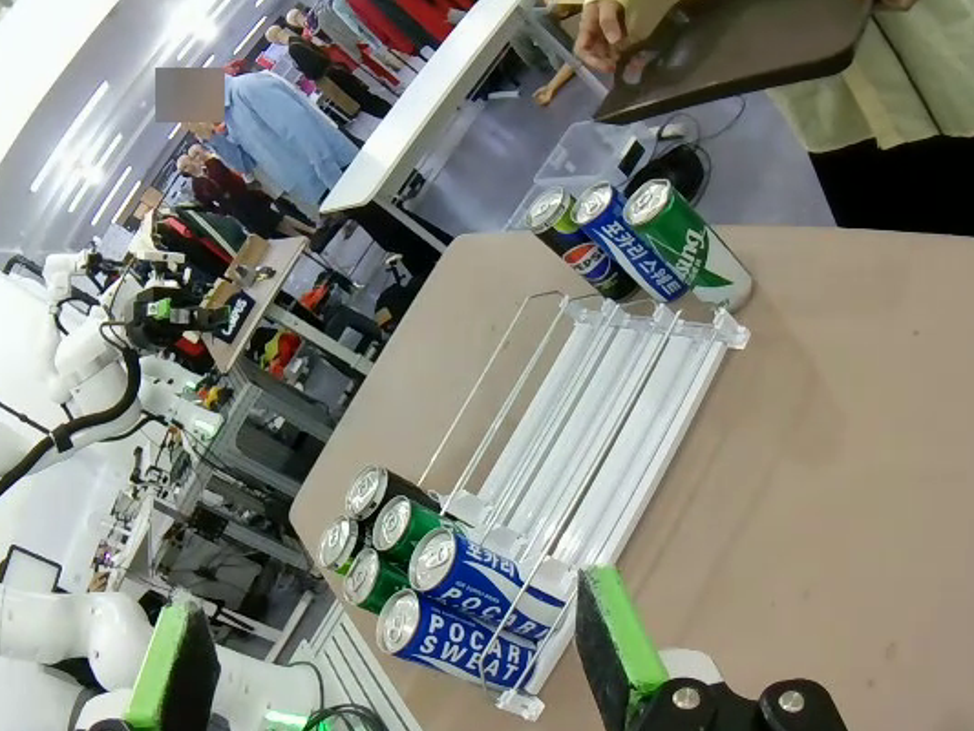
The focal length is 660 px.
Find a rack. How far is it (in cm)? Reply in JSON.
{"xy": [563, 494], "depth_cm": 62.2}
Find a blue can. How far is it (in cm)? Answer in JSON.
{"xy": [600, 205], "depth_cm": 57.1}
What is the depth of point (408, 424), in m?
0.953
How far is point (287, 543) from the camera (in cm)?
295.5
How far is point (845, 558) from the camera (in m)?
0.379
